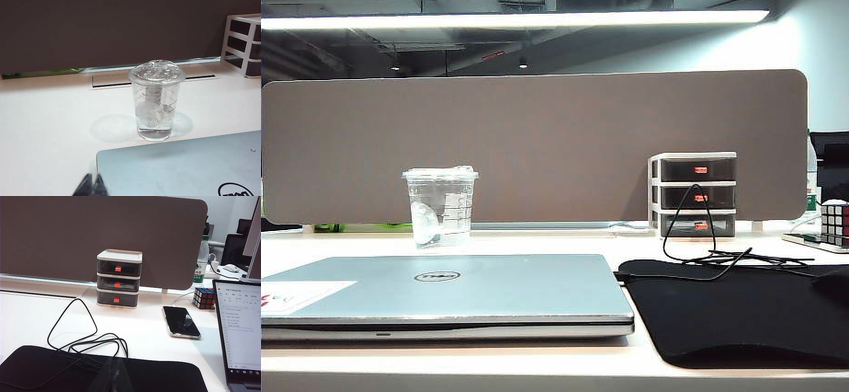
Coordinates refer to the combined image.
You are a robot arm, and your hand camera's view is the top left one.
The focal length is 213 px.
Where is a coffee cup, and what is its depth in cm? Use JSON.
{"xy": [156, 101], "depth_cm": 34.1}
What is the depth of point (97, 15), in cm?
65.1
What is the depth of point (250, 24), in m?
0.588
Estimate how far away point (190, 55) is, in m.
0.745
